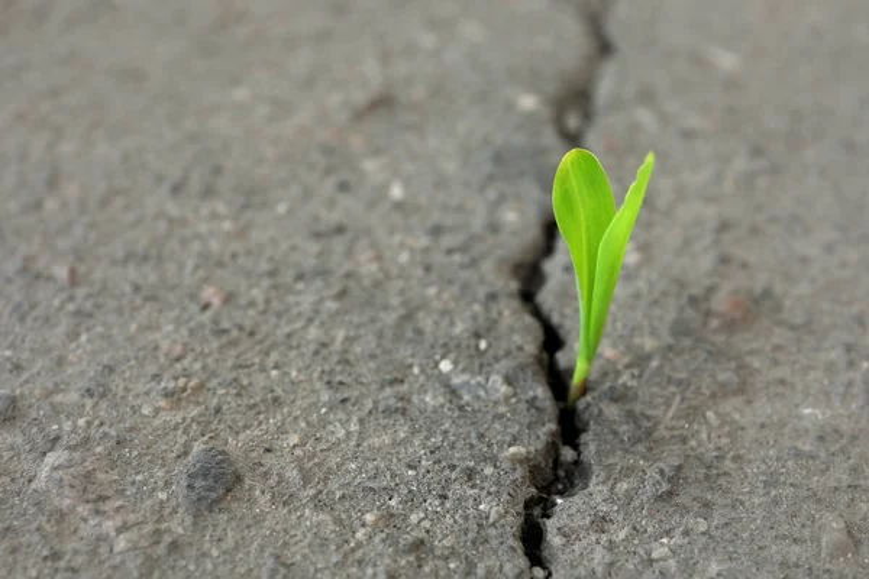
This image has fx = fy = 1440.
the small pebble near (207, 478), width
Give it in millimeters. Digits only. 10
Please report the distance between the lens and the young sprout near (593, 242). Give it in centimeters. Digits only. 29.1
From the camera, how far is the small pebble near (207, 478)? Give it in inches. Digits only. 11.5
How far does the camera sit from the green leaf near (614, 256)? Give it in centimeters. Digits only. 28.9
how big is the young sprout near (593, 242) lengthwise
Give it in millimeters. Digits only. 49
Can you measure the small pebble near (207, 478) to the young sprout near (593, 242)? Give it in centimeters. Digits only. 9.2
